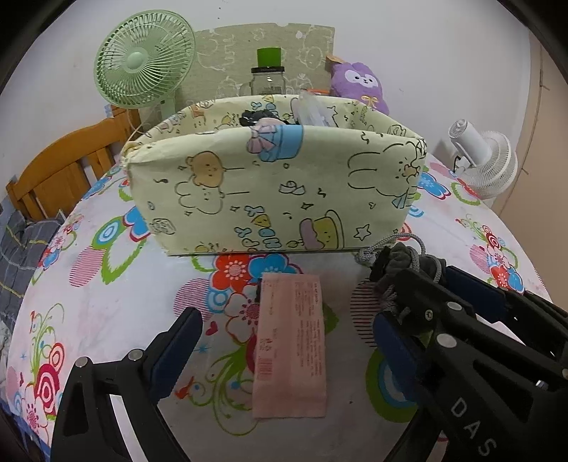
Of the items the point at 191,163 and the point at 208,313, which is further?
the point at 208,313

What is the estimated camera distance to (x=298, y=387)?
10.0 centimetres

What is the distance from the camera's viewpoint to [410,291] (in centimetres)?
9.4

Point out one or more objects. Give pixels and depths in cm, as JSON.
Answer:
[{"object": "pink packet", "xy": [291, 341], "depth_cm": 11.4}]

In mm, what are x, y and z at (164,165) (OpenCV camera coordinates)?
(-67, -46, 101)

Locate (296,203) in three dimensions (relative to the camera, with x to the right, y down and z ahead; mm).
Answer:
(6, -27, 131)

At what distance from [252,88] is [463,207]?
1.459ft

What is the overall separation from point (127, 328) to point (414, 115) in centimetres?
85.2

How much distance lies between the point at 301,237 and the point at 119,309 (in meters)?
0.155

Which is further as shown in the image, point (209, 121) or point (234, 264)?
point (209, 121)

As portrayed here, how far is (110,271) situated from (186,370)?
5.01 inches

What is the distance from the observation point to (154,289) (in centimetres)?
14.7

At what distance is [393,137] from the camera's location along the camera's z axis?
0.331 feet

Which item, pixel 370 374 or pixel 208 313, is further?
pixel 208 313

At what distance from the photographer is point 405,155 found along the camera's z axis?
0.346 feet

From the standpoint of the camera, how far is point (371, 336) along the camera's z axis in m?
0.123

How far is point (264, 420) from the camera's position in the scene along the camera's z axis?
9.0 cm

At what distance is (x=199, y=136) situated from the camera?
95 millimetres
